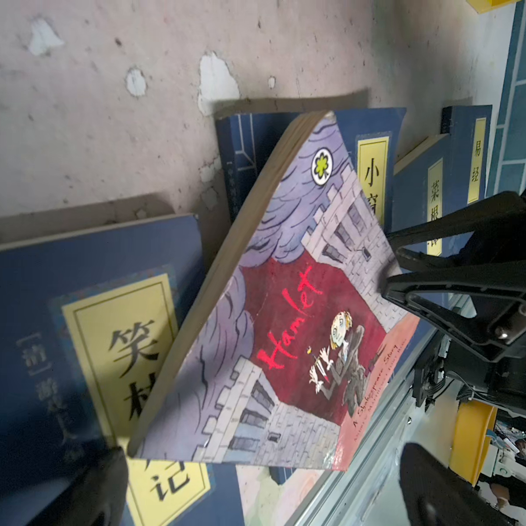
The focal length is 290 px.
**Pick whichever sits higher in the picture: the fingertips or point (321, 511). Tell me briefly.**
The fingertips are higher in the picture.

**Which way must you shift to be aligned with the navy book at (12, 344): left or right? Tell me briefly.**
To reach the navy book at (12, 344), the hand has to go left.

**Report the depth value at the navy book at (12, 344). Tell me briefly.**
The navy book at (12, 344) sits 2.7 inches from the camera.

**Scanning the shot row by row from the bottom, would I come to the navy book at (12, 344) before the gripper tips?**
No.

